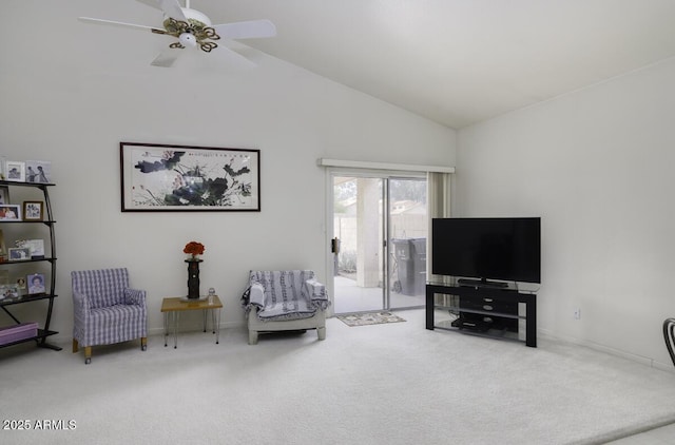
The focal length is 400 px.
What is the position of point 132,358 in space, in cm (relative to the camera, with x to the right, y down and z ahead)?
(-195, 129, 378)

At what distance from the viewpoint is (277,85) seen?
5.09 metres

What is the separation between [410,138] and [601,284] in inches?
119

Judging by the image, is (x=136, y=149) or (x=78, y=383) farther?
(x=136, y=149)

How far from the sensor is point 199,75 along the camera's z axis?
473cm

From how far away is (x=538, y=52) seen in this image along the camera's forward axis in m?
3.65

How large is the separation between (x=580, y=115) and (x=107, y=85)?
5.08m

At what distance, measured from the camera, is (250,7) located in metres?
4.02

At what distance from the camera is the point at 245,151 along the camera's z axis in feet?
16.1

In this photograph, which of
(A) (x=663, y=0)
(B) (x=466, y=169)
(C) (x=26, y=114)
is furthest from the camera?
(B) (x=466, y=169)

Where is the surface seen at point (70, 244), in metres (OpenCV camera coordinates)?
(-2.86, 0.23, 4.26)

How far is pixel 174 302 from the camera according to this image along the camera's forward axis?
4.32m

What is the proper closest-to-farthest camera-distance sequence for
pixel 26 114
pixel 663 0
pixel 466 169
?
pixel 663 0, pixel 26 114, pixel 466 169

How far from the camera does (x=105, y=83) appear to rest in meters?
4.39

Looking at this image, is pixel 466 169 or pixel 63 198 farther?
pixel 466 169

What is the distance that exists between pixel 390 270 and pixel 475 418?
3153 millimetres

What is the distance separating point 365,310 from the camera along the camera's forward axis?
557 centimetres

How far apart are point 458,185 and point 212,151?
3.53 meters

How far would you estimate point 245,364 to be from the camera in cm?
362

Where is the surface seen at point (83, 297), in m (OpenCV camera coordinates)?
(-2.36, 0.70, 3.71)

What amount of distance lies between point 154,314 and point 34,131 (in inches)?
91.0

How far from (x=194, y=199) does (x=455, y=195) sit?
370cm

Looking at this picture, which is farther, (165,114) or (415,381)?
(165,114)
